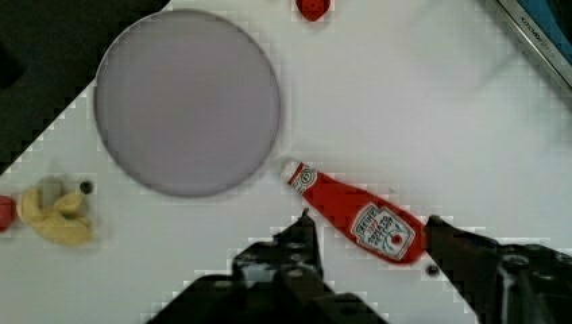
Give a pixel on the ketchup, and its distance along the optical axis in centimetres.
x=354, y=213, 53.2 centimetres
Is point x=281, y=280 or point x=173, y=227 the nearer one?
Point x=281, y=280, by the look of it.
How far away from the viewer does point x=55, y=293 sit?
Depth: 55.6 centimetres.
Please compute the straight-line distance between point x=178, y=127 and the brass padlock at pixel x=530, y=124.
No brass padlock in view, so I can't say.
